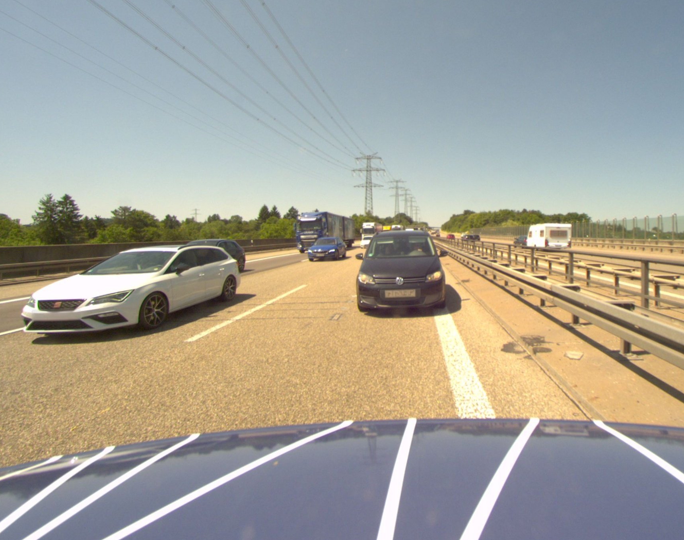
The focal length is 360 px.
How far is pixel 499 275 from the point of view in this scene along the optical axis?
7728 mm

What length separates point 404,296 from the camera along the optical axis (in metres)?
6.40

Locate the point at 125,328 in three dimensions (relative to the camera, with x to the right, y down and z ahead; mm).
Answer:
(-3306, 880, 6641)

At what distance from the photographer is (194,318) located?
861 cm

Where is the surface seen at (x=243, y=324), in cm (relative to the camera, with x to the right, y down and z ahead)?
(-181, 102, 772)

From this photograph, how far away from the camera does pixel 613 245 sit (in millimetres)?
37637

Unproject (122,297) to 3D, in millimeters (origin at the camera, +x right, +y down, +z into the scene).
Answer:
(-3413, 393, 6715)

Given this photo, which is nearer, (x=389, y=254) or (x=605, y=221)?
(x=389, y=254)

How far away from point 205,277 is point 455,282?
714 centimetres

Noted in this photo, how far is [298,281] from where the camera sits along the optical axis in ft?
45.7

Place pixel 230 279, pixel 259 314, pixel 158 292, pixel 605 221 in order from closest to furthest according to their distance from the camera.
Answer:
1. pixel 158 292
2. pixel 259 314
3. pixel 230 279
4. pixel 605 221

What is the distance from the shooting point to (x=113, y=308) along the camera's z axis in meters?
6.59

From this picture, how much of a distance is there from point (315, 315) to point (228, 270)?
293cm

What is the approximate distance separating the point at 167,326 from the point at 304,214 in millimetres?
28101

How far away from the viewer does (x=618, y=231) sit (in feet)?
121

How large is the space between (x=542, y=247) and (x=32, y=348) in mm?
31445

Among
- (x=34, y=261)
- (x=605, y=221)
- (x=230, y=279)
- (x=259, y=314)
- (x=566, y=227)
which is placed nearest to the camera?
(x=259, y=314)

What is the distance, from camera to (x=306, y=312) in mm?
8395

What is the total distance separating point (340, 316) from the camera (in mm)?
7739

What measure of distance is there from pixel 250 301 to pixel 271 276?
19.7 feet

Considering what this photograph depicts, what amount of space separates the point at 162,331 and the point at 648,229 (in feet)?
137

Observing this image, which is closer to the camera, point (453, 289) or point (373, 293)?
point (373, 293)
